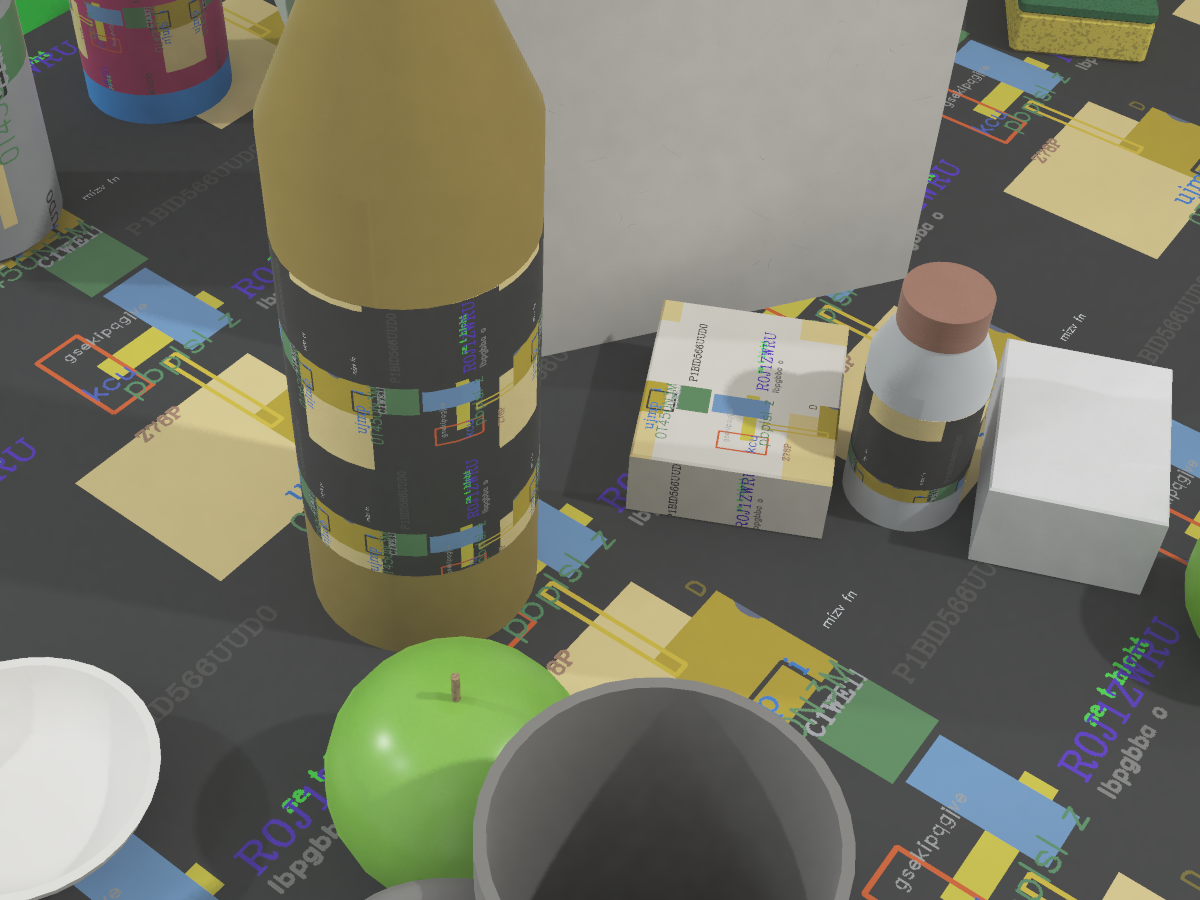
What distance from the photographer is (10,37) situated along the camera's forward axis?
0.626 meters

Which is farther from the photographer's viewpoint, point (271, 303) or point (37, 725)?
point (271, 303)

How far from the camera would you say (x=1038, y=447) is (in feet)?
1.903

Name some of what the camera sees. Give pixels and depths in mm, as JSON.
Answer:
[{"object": "bottle", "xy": [923, 400], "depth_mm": 555}]

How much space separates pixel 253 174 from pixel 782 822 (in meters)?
0.410

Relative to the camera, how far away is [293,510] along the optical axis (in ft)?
1.959

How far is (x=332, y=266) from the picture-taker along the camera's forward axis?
442 millimetres

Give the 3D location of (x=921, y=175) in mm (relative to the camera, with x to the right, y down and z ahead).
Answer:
(123, -105, 656)

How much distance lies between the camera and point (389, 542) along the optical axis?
51.7 cm

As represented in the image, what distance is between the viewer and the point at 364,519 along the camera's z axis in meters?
0.512

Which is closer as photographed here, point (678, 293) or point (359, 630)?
point (359, 630)

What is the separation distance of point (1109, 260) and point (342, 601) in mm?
356

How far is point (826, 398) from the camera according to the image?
0.605m

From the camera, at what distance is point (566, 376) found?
2.127 feet

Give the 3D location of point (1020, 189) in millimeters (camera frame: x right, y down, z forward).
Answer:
(181, -112, 738)

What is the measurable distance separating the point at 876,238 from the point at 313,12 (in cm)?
31.6

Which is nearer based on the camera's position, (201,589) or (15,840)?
(15,840)

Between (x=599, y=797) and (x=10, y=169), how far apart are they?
360 mm
